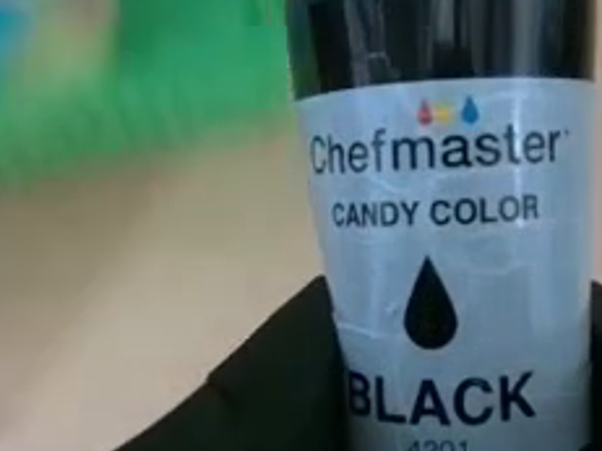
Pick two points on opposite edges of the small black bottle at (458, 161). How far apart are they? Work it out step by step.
Real span ≈ 2.7 cm
Edges: (307, 163), (591, 160)
Span in pixels = √((591 − 307)² + (163 − 160)²) = 284 px
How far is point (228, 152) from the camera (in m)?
0.226
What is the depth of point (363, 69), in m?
0.074
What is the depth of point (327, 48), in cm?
7.6
